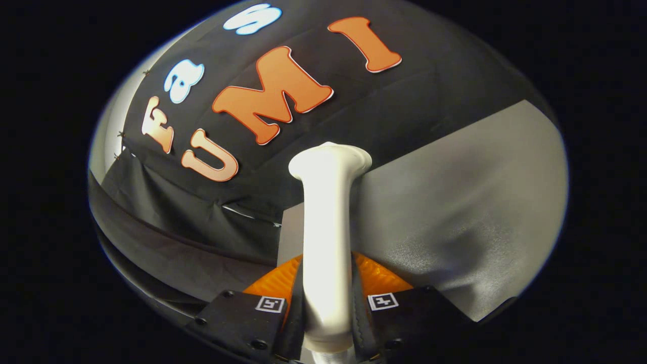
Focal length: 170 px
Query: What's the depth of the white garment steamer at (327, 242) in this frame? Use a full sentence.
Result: Along the camera's viewing axis, the white garment steamer at (327, 242) is 118 mm out.
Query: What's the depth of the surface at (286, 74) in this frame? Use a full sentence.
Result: Along the camera's viewing axis, the surface at (286, 74) is 444 mm out.
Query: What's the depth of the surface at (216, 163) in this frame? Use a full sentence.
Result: Along the camera's viewing axis, the surface at (216, 163) is 674 mm out.
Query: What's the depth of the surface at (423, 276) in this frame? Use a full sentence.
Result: Along the camera's viewing axis, the surface at (423, 276) is 123 mm out.
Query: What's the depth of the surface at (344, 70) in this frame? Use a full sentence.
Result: Along the camera's viewing axis, the surface at (344, 70) is 459 mm out.
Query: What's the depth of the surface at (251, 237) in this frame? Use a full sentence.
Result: Along the camera's viewing axis, the surface at (251, 237) is 976 mm out.
